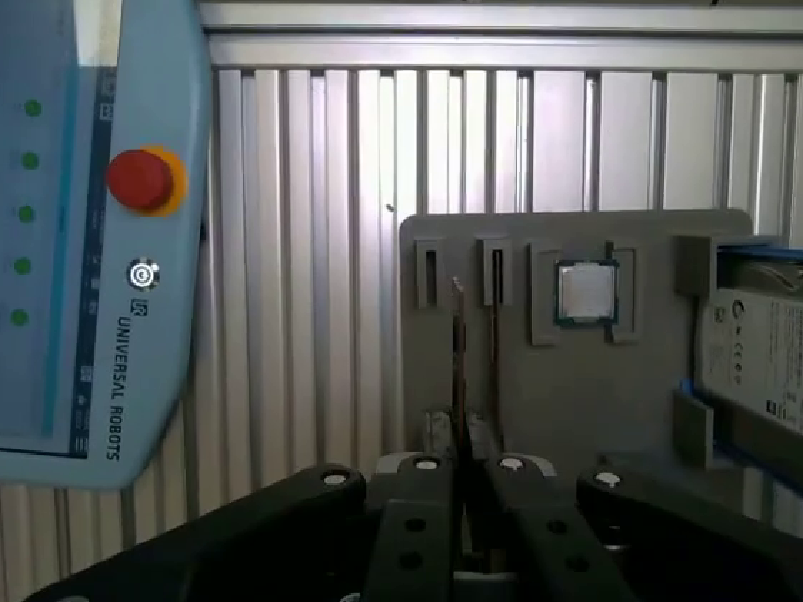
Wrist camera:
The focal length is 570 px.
Suppose a robot drags the square silver processor a little to the left. Relative to the image, is that away from the centre or toward the centre?

Toward the centre.

Left or right: which direction should I push the square silver processor to widen its gap from the photo's centre line?

Right.

To look directly at the red button at pixel <139, 178>, should a person sharing the camera's viewpoint turn right or left?

Left.

Sweeping your gaze up the frame from its lower edge, which would you notice first, the square silver processor or the red button at pixel <139, 178>?

The square silver processor.

